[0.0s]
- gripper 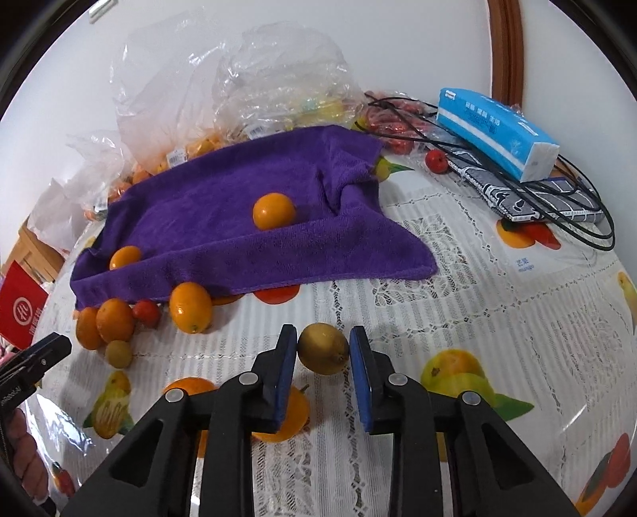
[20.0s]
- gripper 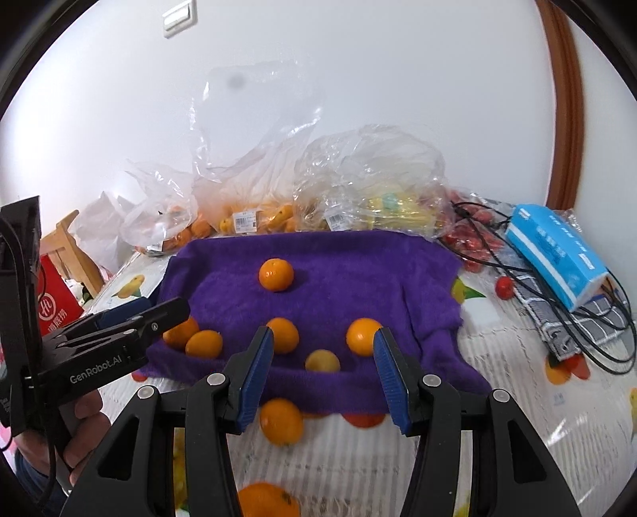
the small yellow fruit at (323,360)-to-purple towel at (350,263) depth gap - 5.2 inches.
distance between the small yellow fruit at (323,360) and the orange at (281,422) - 2.3 inches.
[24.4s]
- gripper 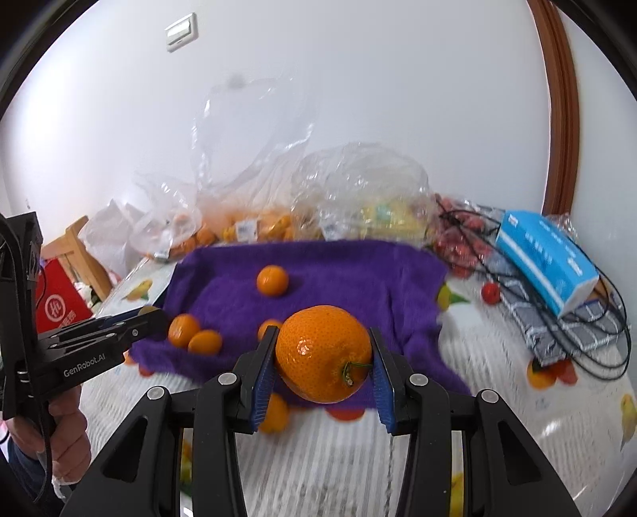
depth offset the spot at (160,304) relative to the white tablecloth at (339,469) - 5.7 inches.
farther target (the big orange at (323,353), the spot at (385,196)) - The spot at (385,196).
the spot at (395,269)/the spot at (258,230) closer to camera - The spot at (395,269).
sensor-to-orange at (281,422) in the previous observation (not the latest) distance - 5.6 inches.
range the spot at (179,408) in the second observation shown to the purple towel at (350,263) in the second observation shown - 10.7 inches.
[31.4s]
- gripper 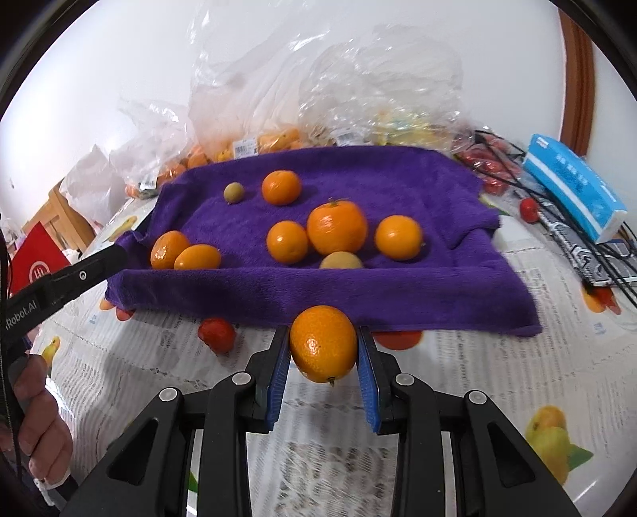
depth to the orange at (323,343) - 3.9 inches.
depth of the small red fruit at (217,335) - 5.3 inches.
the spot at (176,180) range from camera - 10.7 inches.
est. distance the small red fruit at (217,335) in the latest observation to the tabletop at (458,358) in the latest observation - 5.7 inches.
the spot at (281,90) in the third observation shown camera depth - 11.5 inches.
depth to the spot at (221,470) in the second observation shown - 1.5 inches.
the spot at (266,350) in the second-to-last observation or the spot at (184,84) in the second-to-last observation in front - The spot at (266,350) in the second-to-last observation.
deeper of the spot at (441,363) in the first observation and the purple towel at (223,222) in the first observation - The purple towel at (223,222) in the first observation.
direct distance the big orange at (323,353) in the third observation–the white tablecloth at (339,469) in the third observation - 5.0 inches.
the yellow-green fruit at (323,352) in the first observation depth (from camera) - 4.4 inches.
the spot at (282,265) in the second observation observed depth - 10.9 inches.
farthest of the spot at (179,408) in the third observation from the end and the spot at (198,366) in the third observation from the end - The spot at (198,366) in the third observation from the end.
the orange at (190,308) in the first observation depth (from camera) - 5.5 inches.
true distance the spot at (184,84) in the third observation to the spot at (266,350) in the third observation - 23.6 inches.
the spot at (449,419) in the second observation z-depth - 2.2 inches.
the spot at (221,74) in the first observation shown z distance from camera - 8.7 inches.
